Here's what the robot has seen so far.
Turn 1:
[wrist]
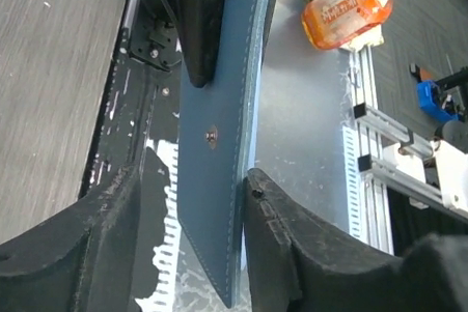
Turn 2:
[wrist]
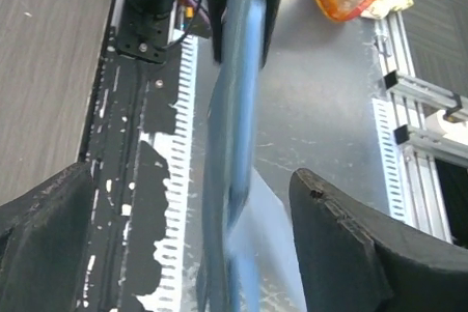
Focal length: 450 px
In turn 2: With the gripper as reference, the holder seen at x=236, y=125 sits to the right.
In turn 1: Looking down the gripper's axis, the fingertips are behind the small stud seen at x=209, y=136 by 1.3 centimeters.
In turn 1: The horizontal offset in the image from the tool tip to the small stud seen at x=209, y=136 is 0.7 centimeters right.
